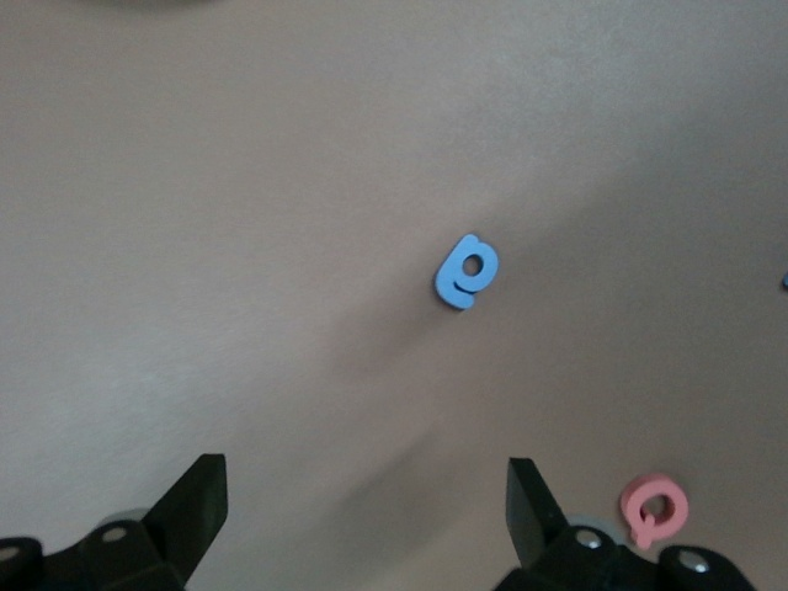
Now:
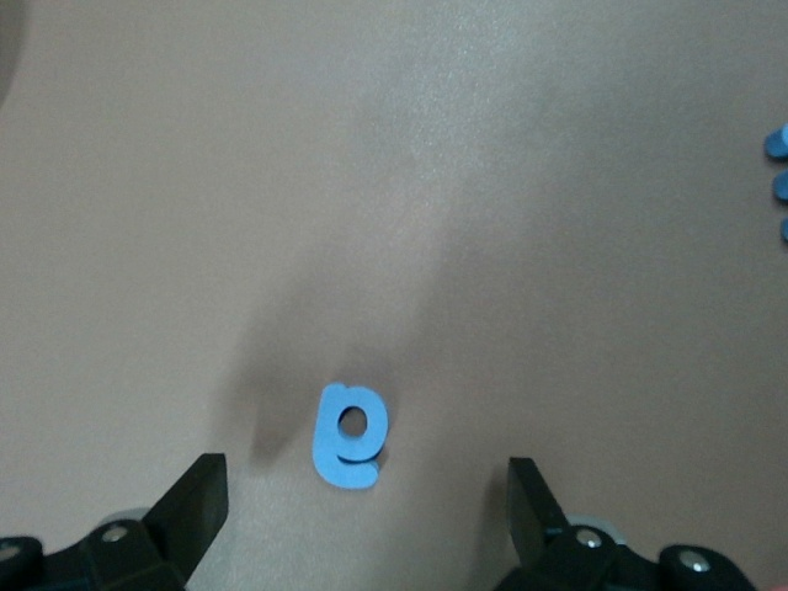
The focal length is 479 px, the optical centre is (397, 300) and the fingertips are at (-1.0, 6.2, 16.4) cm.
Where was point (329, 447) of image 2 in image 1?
[452, 273]
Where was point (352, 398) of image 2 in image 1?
[480, 249]
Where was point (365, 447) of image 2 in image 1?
[473, 283]
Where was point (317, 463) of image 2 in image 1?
[440, 279]
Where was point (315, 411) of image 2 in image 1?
[452, 248]
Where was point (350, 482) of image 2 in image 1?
[454, 301]
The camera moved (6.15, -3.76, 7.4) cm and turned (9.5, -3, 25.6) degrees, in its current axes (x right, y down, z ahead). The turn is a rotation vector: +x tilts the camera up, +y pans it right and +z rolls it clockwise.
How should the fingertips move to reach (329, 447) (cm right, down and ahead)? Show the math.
Match in image 1: (452, 273)
Lens distortion: small
Corrected for the turn = (452, 273) rotated by (-9.5, 3, -25.6) degrees = (477, 323)
Parallax in x = 477 - 329 = 148 px
Pixels from centre = 477 - 397 = 80 px
Depth = (focal length * move right - pixels from centre * move ahead) / parallax = (479 * 6.15 - 80 * 7.4) / 148 = (2945.85 - 592) / 148 = 2353.85 / 148 = 15.9 cm
Right of the camera = (x - centre x) * depth / focal length = (329 - 397) * 15.9 / 479 = -2.3 cm
Down from the camera = (y - centre y) * depth / focal length = (447 - 300) * 15.9 / 479 = 4.9 cm
Offset = (right, down, depth) - fingertips = (-2.3, 4.9, 15.9) - (-1.0, 6.2, 16.4) = (-1.3, -1.3, -0.5) cm
Would closing now pinch that exact spot? maybe
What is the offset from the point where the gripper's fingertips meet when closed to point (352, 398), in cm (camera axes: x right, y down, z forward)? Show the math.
Match in image 1: (480, 249)
Lens distortion: small
Corrected for the turn = (480, 249) rotated by (-9.5, 3, -25.6) degrees = (492, 290)
Parallax in x = 492 - 352 = 140 px
Pixels from centre = 492 - 397 = 95 px
Depth = (focal length * move right - pixels from centre * move ahead) / parallax = (479 * 6.15 - 95 * 7.4) / 140 = (2945.85 - 703) / 140 = 2242.85 / 140 = 16.0 cm
Right of the camera = (x - centre x) * depth / focal length = (352 - 397) * 16.0 / 479 = -1.5 cm
Down from the camera = (y - centre y) * depth / focal length = (398 - 300) * 16.0 / 479 = 3.3 cm
Offset = (right, down, depth) - fingertips = (-1.5, 3.3, 16.0) - (-1.0, 6.2, 16.4) = (-0.5, -2.9, -0.4) cm
Would closing now pinch that exact spot? no
